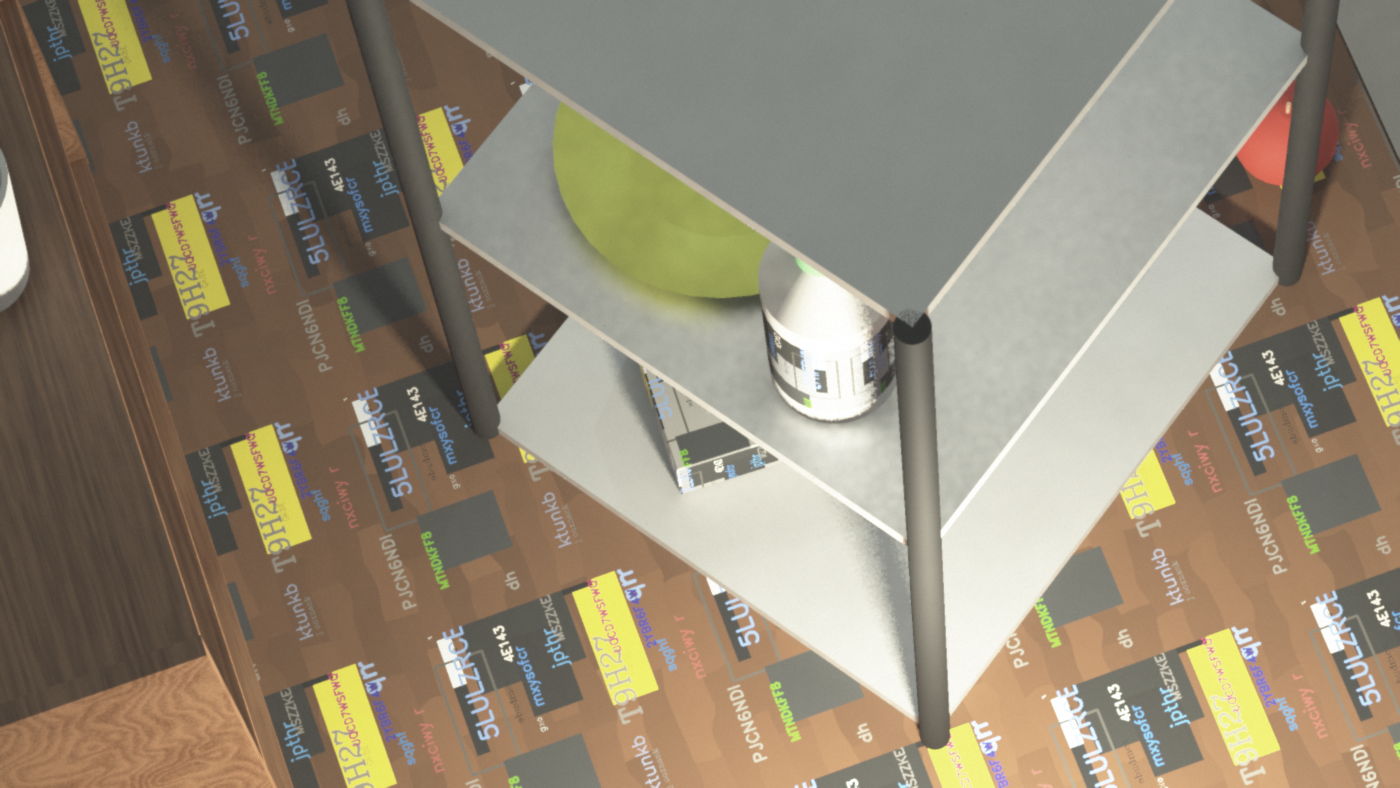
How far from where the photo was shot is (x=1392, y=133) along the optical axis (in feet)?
11.686

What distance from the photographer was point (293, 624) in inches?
104.23

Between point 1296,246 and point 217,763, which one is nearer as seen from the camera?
point 217,763

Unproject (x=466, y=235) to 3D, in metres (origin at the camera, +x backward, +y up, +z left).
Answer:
(-2.400, 0.080, 0.118)

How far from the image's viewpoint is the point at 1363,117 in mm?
2720

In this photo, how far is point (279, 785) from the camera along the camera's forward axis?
2.602 m

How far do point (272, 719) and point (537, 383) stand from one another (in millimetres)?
242

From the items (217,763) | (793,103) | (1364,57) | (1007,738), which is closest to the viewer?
(793,103)

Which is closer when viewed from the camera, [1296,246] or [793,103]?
[793,103]

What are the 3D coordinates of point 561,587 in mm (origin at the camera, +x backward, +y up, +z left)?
(-2645, -108, 77)

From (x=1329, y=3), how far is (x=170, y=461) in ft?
2.400

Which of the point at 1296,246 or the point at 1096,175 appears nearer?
the point at 1096,175

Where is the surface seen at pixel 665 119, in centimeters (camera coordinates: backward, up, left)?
(-209.6, 12.2, 1.5)

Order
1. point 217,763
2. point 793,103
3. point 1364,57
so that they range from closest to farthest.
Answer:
point 793,103 < point 217,763 < point 1364,57

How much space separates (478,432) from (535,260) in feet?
0.978

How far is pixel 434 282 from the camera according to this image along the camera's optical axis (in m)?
2.471

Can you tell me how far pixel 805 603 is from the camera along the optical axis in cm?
262.3

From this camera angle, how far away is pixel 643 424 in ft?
8.753

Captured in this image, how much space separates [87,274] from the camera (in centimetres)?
249.3

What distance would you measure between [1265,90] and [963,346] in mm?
207

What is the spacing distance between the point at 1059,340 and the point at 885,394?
92 millimetres

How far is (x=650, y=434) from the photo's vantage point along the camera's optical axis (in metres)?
2.665

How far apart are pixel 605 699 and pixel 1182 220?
18.00 inches
